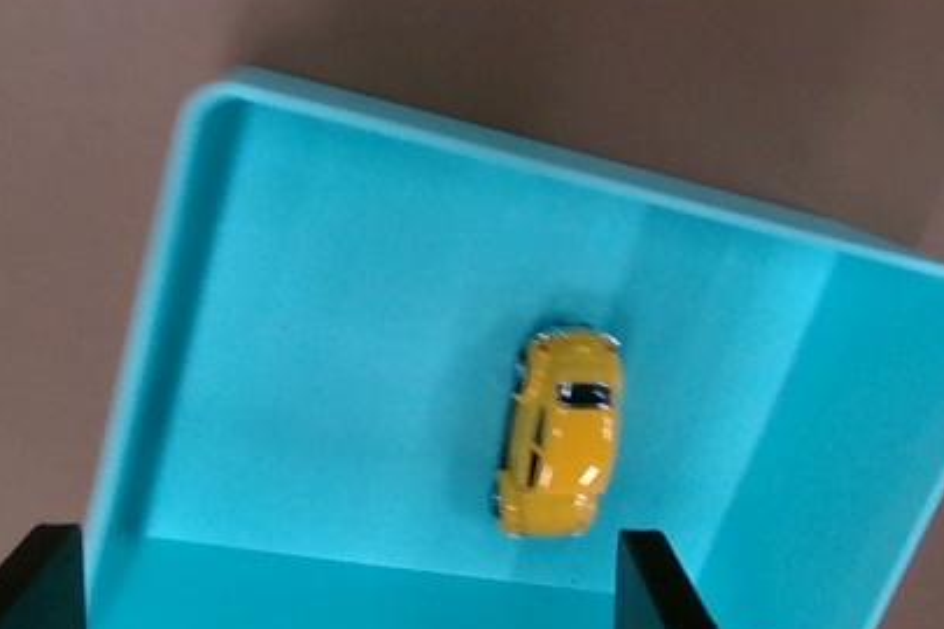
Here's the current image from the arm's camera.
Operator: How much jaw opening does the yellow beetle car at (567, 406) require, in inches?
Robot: Probably around 1.9 in.
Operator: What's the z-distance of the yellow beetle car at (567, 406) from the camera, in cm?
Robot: 39.1 cm from the camera.
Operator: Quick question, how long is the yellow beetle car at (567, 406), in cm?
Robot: It's about 9.6 cm long.
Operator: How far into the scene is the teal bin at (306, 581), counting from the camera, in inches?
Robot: I'd say 16.3 in.
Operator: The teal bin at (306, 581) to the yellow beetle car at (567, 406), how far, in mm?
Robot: Estimated: 146 mm.
